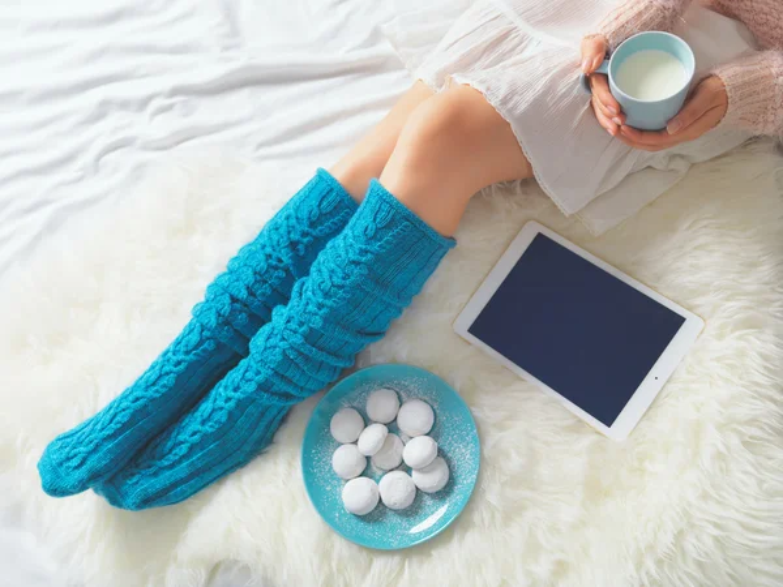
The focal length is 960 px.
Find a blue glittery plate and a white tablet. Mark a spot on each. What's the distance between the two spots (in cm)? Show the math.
Blue glittery plate: pixel (424, 504), depth ≈ 95.8 cm
White tablet: pixel (577, 329), depth ≈ 99.4 cm
Offset across the image ≈ 23.6 cm
Depth offset = 99.4 - 95.8 = 3.6 cm
Straight-line distance = √(offset across the image² + depth offset²) = √(23.6² + 3.6²) = 23.9 cm
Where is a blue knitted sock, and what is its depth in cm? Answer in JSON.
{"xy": [290, 354], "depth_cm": 92.9}
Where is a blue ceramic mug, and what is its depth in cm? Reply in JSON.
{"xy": [649, 107], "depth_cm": 83.7}
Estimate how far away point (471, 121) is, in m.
0.934
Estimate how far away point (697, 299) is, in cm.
97.5
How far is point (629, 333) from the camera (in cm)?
98.1
